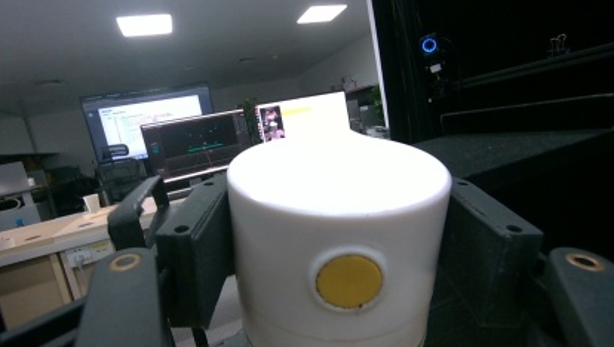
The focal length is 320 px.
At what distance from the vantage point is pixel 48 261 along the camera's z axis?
3.808ft

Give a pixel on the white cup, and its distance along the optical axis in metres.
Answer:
(337, 239), 0.068 metres

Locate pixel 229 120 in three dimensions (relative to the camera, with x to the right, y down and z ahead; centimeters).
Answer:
(-45.1, -30.6, 185.9)

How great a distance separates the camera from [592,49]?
83.5 cm

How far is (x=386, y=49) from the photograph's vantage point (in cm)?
128.8

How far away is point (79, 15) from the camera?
319.2 cm

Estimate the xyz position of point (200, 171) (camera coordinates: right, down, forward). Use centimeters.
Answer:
(-58.1, -1.3, 175.8)

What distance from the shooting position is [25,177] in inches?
148.16

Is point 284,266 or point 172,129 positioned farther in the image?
point 172,129

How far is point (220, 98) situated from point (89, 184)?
2768 millimetres

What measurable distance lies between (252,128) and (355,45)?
3790 millimetres

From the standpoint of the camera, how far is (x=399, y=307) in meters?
0.077

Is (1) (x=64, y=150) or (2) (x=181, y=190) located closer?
(2) (x=181, y=190)

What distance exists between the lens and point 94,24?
3.394 meters

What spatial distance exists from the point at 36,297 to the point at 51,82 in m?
4.662

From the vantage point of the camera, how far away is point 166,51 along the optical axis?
14.214 ft

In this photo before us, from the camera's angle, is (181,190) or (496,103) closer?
(496,103)

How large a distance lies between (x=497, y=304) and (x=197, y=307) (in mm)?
68
